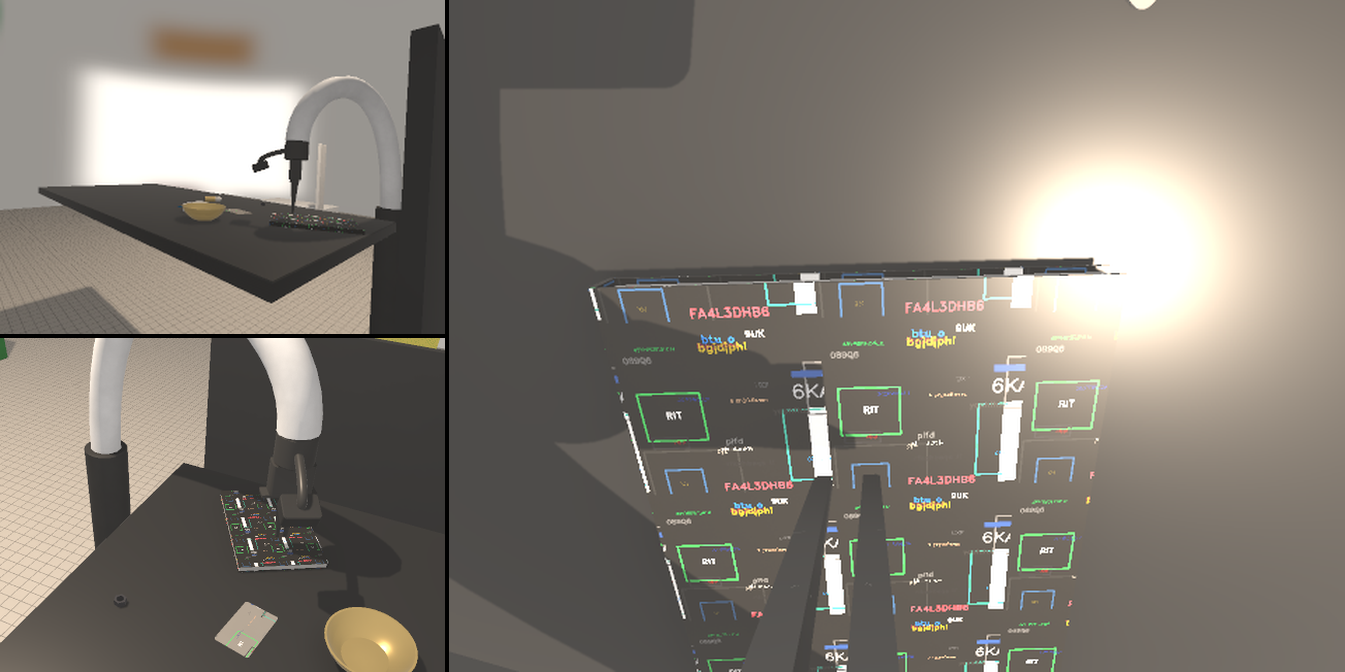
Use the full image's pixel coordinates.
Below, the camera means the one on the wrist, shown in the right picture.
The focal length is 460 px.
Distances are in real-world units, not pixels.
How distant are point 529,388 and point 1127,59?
201 millimetres

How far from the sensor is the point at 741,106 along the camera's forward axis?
0.388 ft

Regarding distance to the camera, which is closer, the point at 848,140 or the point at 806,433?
the point at 848,140

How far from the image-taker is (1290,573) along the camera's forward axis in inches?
7.29

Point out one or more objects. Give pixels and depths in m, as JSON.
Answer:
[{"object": "book", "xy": [890, 402], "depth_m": 0.139}]

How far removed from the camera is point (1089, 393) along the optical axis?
0.457 feet

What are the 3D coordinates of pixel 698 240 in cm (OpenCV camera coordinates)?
(-5.7, -2.7, 13.1)

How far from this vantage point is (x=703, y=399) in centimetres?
13.8

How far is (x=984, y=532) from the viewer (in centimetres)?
15.9

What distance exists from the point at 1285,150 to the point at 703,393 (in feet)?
0.586

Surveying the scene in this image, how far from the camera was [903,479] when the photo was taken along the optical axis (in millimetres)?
150

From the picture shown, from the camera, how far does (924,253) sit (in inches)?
5.25

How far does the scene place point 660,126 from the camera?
0.120m

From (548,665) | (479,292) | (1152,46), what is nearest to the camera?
(1152,46)

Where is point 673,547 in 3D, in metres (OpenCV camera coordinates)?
(-0.078, 0.074, 0.159)

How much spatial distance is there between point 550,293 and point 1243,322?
213mm

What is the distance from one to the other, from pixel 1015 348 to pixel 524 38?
149 millimetres
